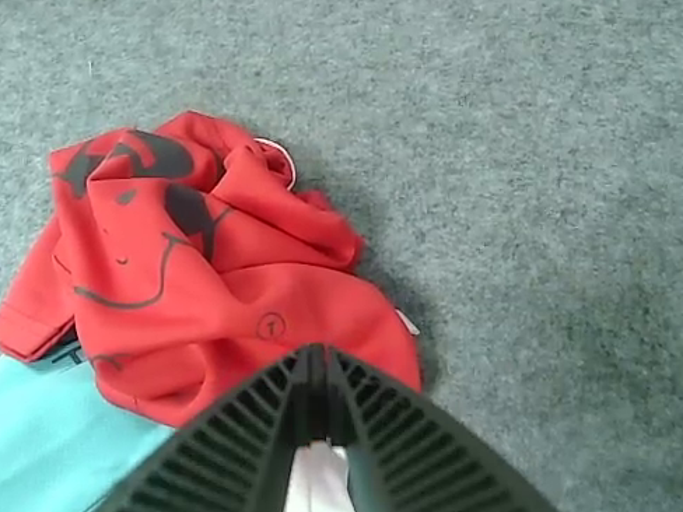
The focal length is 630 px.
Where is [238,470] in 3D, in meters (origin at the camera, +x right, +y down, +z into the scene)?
(-0.015, 0.031, 0.093)

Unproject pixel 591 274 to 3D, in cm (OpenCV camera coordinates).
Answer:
(11.8, 0.9, 29.4)

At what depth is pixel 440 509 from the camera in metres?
0.085

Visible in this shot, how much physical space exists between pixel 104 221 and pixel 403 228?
0.143 m

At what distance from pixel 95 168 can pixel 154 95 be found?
0.381 feet

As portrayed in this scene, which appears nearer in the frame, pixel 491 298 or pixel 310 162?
pixel 491 298

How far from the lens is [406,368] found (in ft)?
0.858

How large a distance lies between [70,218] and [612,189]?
9.95 inches

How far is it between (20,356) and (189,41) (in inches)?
8.44

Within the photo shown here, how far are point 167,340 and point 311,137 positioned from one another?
0.165 metres

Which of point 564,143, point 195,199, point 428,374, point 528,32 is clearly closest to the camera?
point 195,199

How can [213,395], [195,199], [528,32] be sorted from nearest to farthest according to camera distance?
1. [213,395]
2. [195,199]
3. [528,32]

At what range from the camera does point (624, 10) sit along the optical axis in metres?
0.344

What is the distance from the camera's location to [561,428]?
0.272m

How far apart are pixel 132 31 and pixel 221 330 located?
10.77 inches

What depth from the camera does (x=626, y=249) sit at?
295 millimetres

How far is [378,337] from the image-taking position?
0.260m

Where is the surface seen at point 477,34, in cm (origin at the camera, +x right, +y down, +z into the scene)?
(7.8, -12.6, 35.8)

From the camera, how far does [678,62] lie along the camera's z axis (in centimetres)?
32.6

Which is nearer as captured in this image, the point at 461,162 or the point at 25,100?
the point at 461,162

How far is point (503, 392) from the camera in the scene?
283mm

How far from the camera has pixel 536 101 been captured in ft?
1.097

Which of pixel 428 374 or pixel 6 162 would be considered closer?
pixel 428 374
